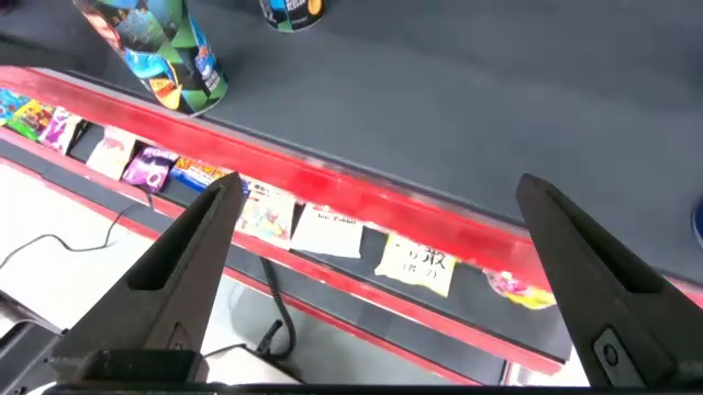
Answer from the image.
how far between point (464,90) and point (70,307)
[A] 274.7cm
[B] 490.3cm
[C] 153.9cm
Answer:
[C] 153.9cm
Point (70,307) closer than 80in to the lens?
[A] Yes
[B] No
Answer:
[A] Yes
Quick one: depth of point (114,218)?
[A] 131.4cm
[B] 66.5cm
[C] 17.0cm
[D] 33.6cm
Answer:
[A] 131.4cm
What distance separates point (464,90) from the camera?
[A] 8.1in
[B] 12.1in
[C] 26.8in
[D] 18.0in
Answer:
[B] 12.1in
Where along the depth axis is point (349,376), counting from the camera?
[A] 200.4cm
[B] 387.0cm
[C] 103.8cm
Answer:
[C] 103.8cm
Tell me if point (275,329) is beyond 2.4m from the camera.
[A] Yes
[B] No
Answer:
[B] No
